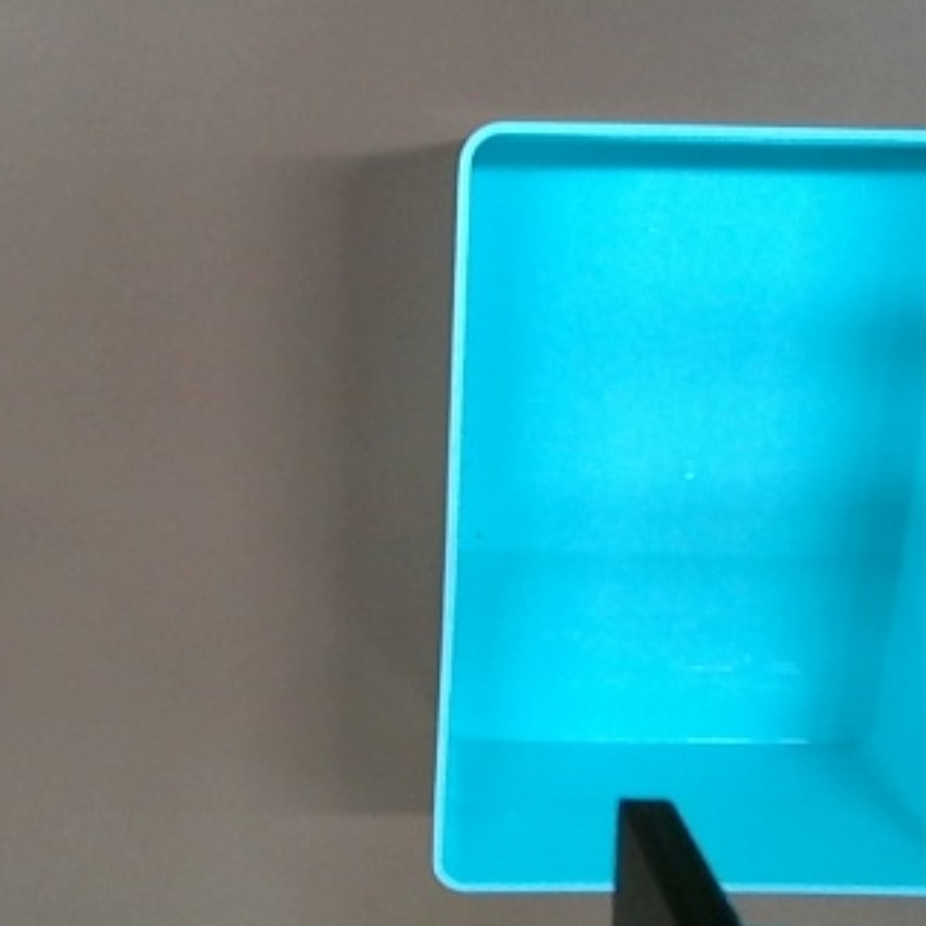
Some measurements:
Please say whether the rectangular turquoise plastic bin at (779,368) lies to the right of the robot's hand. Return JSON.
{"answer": true}
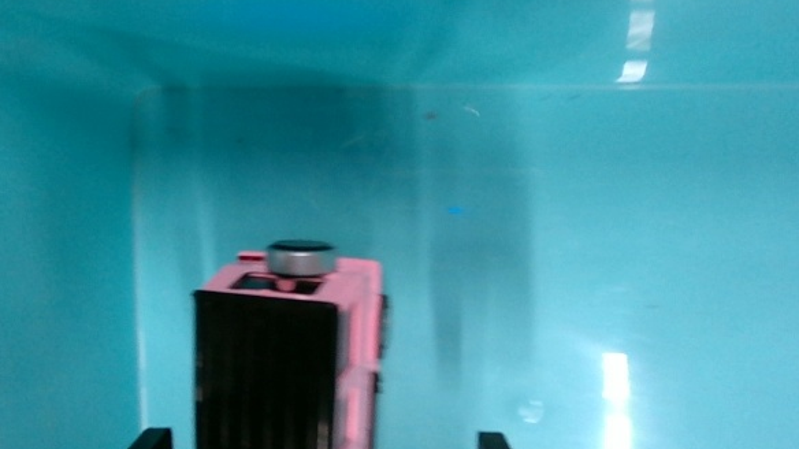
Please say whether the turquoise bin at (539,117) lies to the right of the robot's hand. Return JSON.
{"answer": true}
